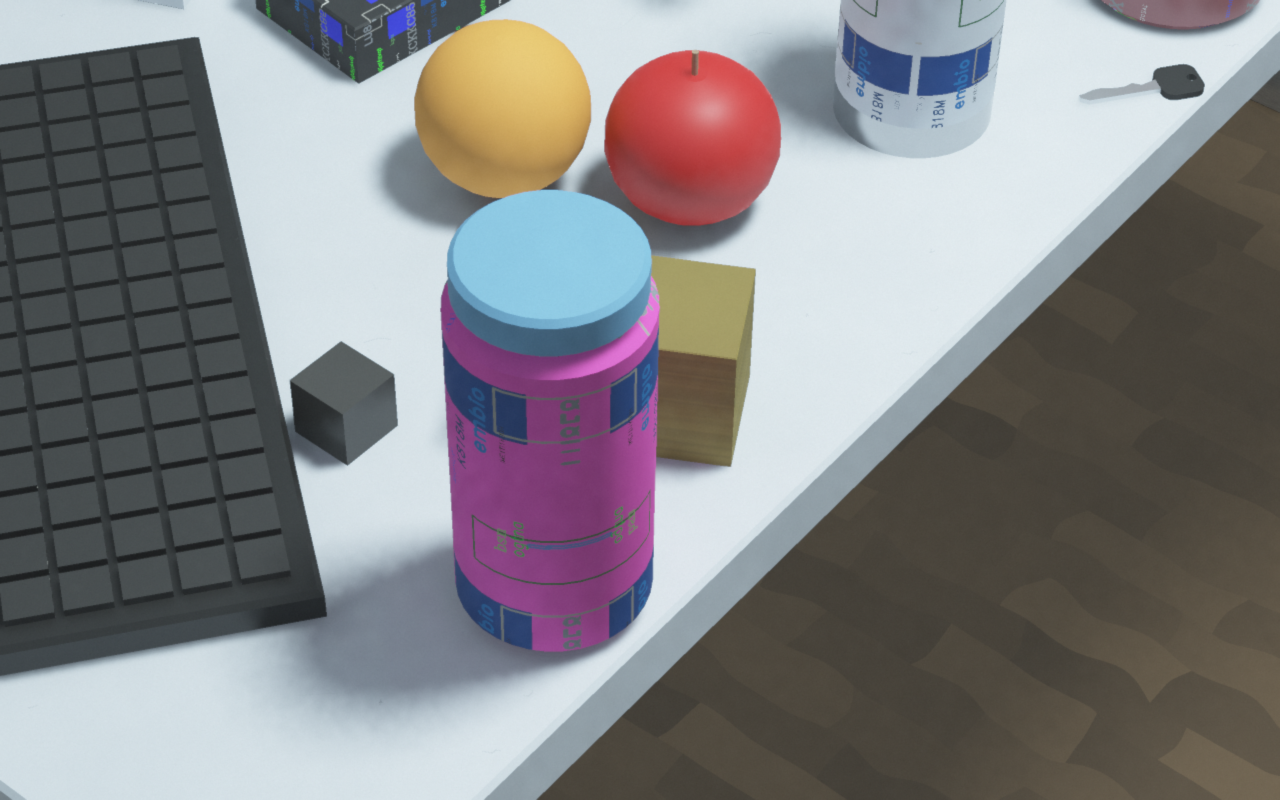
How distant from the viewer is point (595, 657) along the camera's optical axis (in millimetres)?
895

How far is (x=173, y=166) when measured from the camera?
103.7cm

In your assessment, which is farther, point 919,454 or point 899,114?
point 919,454

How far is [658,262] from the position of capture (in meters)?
0.950

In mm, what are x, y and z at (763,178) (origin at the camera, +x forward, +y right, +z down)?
(1018, 45, -82)

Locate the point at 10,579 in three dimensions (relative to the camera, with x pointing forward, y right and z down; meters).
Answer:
(0.895, -0.204, 0.058)

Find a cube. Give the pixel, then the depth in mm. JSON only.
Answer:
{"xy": [344, 402], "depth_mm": 939}

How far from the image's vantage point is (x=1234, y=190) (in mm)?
2312

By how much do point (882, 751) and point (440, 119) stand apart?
3.205 ft

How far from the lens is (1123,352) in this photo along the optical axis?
2174mm

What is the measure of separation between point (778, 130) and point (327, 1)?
0.197 metres

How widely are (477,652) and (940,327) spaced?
0.223m

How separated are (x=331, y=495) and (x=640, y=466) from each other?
14.2 cm

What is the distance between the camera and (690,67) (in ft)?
3.320

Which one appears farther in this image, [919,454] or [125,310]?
[919,454]

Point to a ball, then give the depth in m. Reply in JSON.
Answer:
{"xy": [502, 108], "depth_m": 1.004}

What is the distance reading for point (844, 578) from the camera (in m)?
2.005

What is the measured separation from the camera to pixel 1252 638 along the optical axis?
1970 mm
